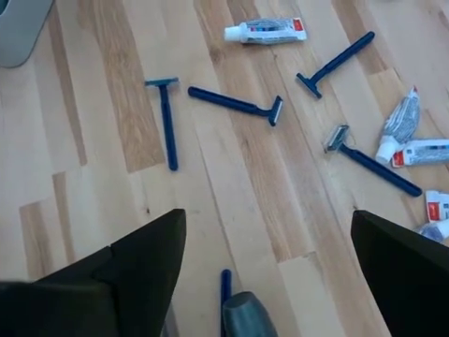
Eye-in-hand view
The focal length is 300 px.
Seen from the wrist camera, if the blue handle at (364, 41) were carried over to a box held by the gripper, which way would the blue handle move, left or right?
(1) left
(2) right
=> 1
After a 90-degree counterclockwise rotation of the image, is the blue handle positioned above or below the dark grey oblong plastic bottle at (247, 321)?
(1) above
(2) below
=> 1
